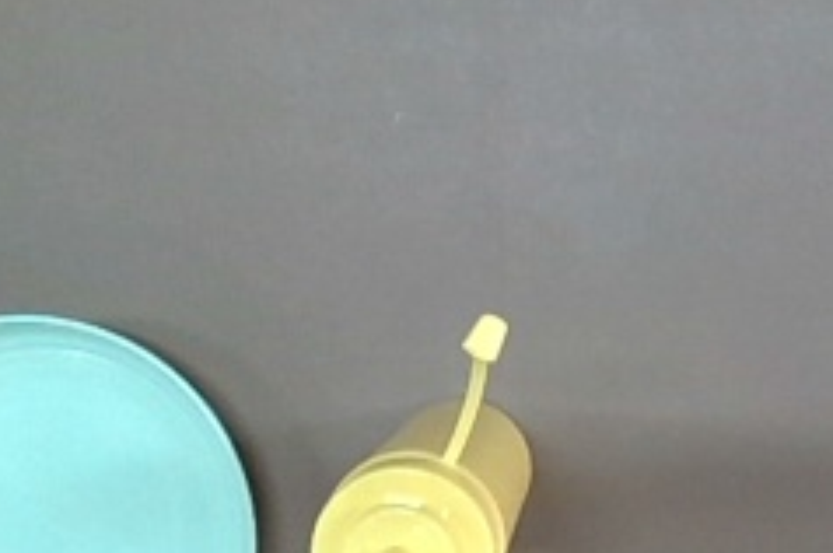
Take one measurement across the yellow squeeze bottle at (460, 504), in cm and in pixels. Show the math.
Physical span ≈ 5.4 cm
Edge pixels: (388, 443), (508, 545)
Span in pixels = sqrt((508 - 388)^2 + (545 - 443)^2) = 157 px
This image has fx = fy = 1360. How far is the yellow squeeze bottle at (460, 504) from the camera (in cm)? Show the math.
Distance = focal length * physical span / span in pixels = 1360 * 5.4 / 157 = 46.8 cm
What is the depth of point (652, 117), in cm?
59.6
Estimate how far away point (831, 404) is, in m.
0.603
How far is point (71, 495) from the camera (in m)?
0.605
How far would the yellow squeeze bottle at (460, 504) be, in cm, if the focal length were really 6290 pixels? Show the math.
Distance = focal length * physical span / span in pixels = 6290 * 5.4 / 157 = 216.3 cm
